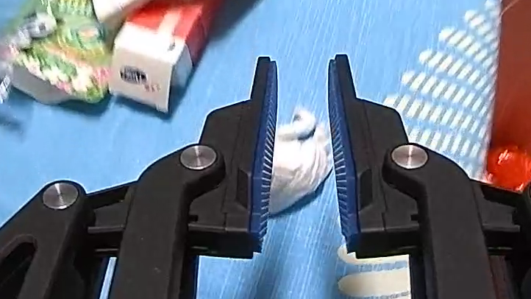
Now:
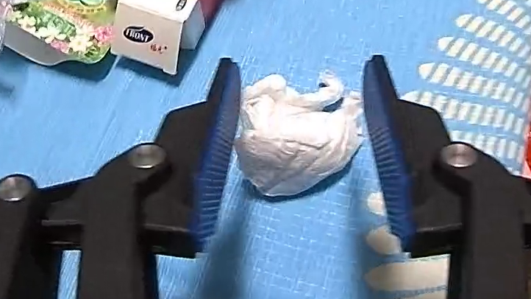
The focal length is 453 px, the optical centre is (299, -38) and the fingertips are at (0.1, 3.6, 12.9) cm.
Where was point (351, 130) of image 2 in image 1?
[321, 157]
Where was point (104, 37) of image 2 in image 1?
[103, 77]
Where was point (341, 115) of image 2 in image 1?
[313, 143]
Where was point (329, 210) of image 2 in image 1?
[305, 227]
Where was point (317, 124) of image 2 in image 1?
[291, 152]
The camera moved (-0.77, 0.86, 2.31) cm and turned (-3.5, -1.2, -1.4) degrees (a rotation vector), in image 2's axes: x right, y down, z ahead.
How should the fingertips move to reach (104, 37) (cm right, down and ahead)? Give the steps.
Match in image 1: (103, 77)
Lens distortion: too large to triangulate
Depth by eye ~ 18.9 cm
Right of the camera ~ -8.8 cm
Down from the camera ~ 3.4 cm
Offset = (right, down, depth) - fingertips = (-8.8, 3.4, 18.9) - (0.1, 3.6, 12.9) = (-8.9, -0.2, 6.0) cm
Between the fingers? no
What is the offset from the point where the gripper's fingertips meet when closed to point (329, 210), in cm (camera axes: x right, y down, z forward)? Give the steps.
Match in image 1: (305, 227)
Lens distortion: too large to triangulate
Depth by eye ~ 14.4 cm
Right of the camera ~ 1.1 cm
Down from the camera ~ 8.9 cm
Offset = (right, down, depth) - fingertips = (1.1, 8.9, 14.4) - (0.1, 3.6, 12.9) = (1.0, 5.3, 1.5) cm
Between the fingers? no
